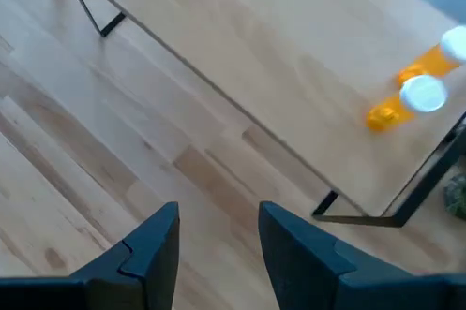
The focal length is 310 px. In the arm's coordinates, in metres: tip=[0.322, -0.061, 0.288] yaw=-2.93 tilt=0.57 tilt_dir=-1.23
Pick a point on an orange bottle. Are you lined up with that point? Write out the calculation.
Orange bottle: at (421, 98)
Where the gripper would land: (221, 221)
Gap right in the picture ≈ 0.136 m
Gap up in the picture ≈ 0.081 m
Picture right, in the arm's axes = (cos(yaw), sin(yaw)) = (cos(-2.93), sin(-2.93)) = (-0.978, -0.210)
Picture up, in the arm's axes = (-sin(yaw), cos(yaw)) = (0.210, -0.978)
Move = gap right × picture right + gap up × picture up = 0.136 × (-0.978, -0.210) + 0.081 × (0.210, -0.978) = (-0.116, -0.108) m
New position = tip + move = (0.322, -0.061) + (-0.116, -0.108) = (0.206, -0.169) m
Length of the move = √((-0.116)² + (-0.108)²) = 0.158 m
Lined up (within 0.02 m)? 0.158 ≥ 0.02, so no
